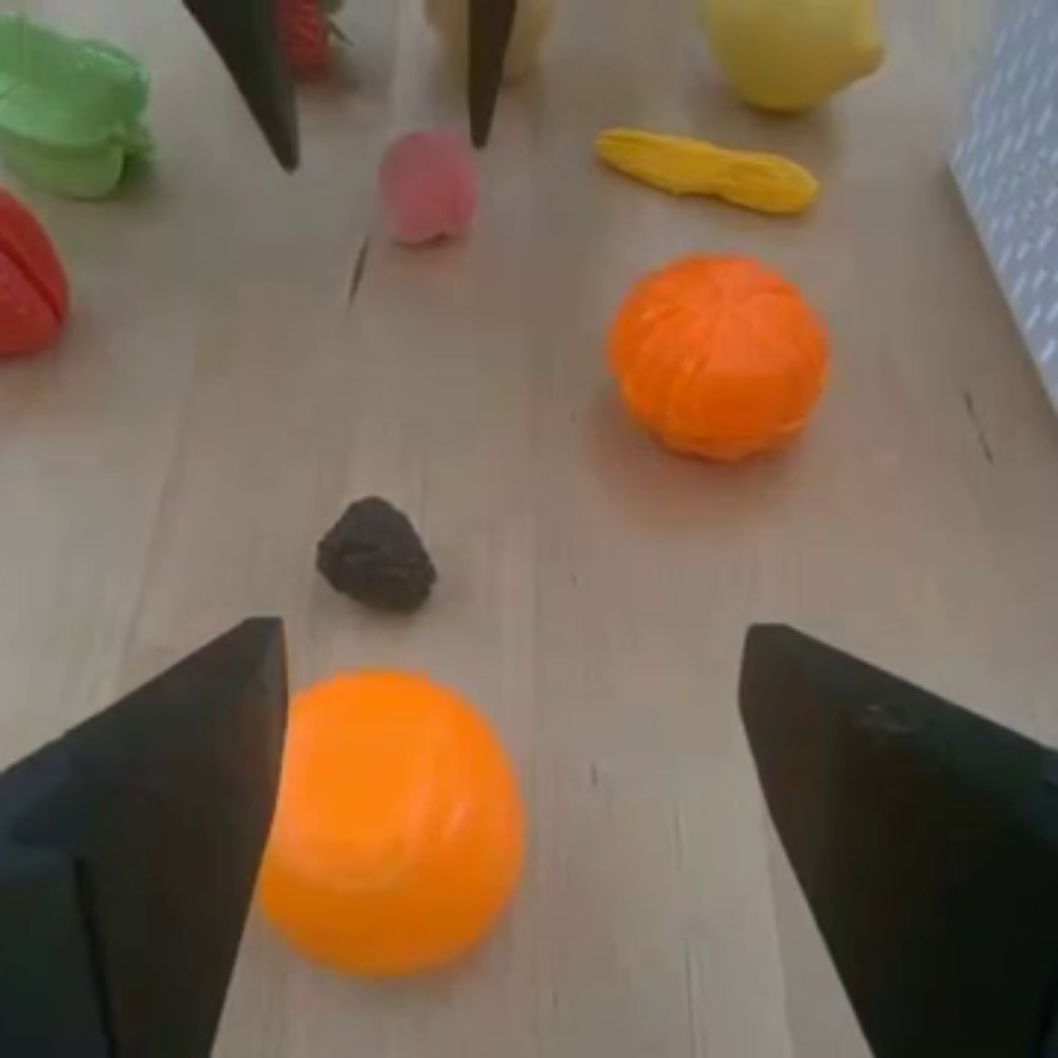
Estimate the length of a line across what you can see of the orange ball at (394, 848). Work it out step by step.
True size: about 4.8 cm
Opposite edges: (372, 973), (424, 681)
Size in the image = sqrt((424 - 372)^2 + (973 - 681)^2) = 297 px
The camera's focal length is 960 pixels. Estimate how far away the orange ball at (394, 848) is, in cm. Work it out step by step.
Depth = focal length * true size / size in the image = 960 * 4.8 / 297 = 15.5 cm
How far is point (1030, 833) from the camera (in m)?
0.064
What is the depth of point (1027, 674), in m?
0.209
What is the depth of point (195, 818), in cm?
7.9
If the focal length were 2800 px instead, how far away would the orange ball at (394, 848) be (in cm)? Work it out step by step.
Depth = focal length * true size / size in the image = 2800 * 4.8 / 297 = 45.3 cm
